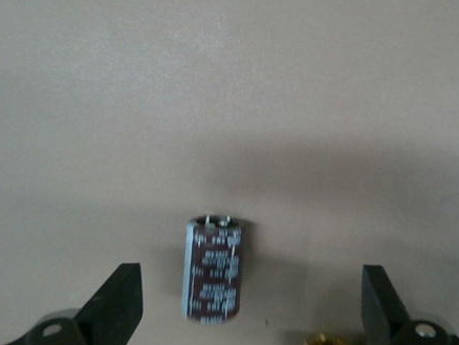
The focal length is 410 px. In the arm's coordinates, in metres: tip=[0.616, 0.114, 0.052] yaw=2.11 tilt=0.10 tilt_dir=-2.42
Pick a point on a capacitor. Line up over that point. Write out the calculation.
Capacitor: at (214, 244)
Going straight down, the gripper lands at: (260, 252)
Gap right in the image: about -0.020 m
Gap up in the image: about 0.011 m
Image right, in the arm's axes = (cos(yaw), sin(yaw)) = (cos(2.11), sin(2.11)) = (-0.513, 0.858)
Image up, in the arm's axes = (-sin(yaw), cos(yaw)) = (-0.858, -0.513)
Move = gap right * image right + gap up * image up = -0.020 * (-0.513, 0.858) + 0.011 * (-0.858, -0.513) = (0.001, -0.023) m
Goal = tip + move = (0.616, 0.114) + (0.001, -0.023) = (0.617, 0.091) m
Distance to move = sqrt(0.001^2 + (-0.023)^2) = 0.023 m
Lined up before the move (within 0.02 m)? 0.023 >= 0.02, so no
